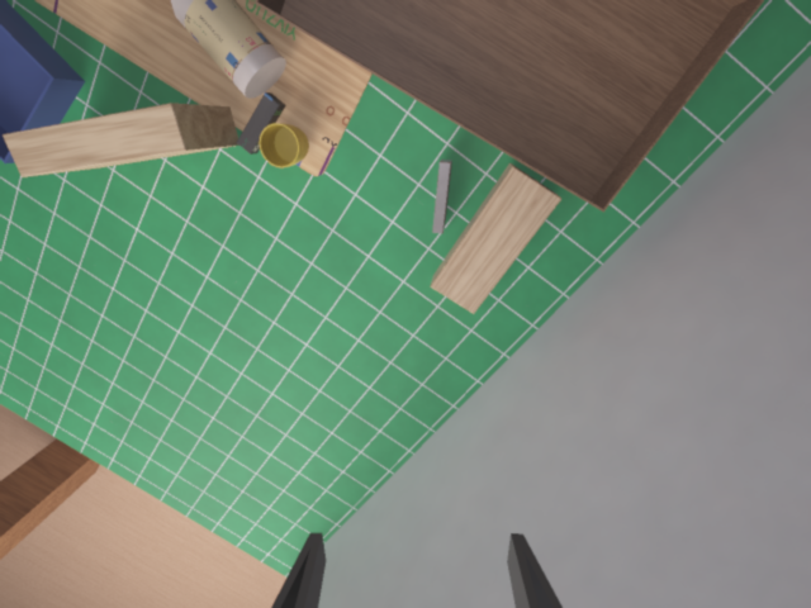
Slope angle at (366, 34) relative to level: 0 degrees
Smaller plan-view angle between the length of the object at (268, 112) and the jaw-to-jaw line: 50 degrees
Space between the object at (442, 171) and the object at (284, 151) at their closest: 6 inches
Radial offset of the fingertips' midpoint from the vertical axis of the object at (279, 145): 8 inches
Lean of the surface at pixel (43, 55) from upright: 0 degrees
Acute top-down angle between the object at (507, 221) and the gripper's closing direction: 58 degrees
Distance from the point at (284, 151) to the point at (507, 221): 10 inches
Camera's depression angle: 65 degrees
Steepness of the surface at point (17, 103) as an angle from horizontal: 0 degrees
